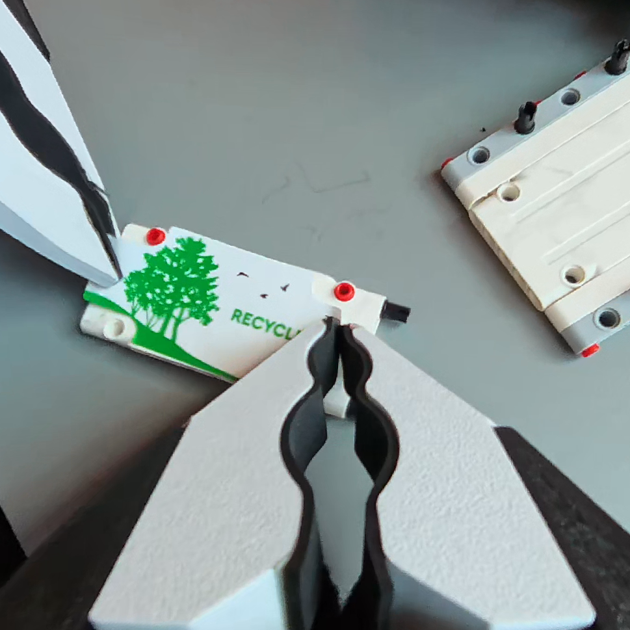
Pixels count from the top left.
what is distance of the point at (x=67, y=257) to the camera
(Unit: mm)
157mm
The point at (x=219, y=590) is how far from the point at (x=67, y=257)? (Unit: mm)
120mm
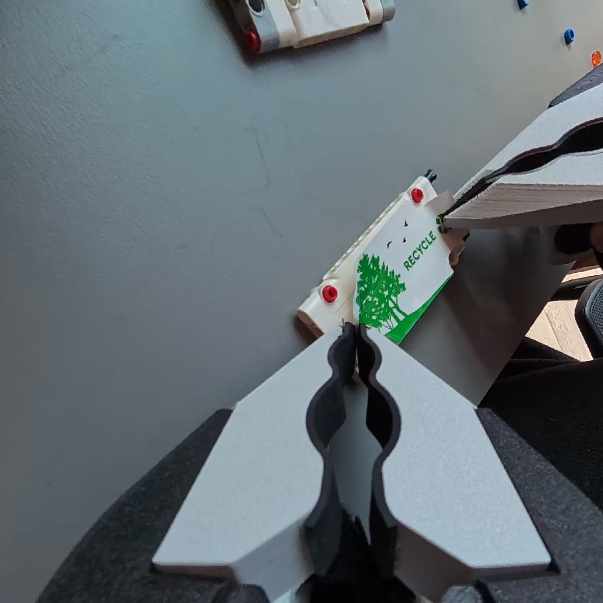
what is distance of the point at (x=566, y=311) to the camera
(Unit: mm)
1570mm
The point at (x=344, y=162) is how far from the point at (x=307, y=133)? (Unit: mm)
18mm
